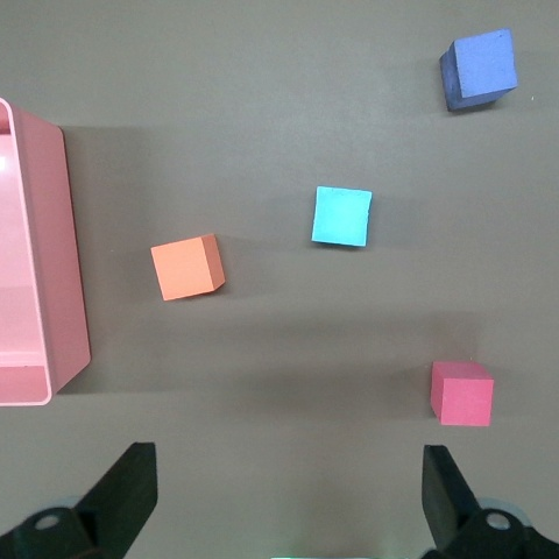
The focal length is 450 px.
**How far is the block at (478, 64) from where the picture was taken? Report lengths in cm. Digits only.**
46.4

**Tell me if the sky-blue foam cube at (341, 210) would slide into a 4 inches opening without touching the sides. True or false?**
true

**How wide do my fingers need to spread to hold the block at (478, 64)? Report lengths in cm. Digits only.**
7.4

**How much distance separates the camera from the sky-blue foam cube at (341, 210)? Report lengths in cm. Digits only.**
49.6

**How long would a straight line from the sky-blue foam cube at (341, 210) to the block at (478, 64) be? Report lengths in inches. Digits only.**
8.1

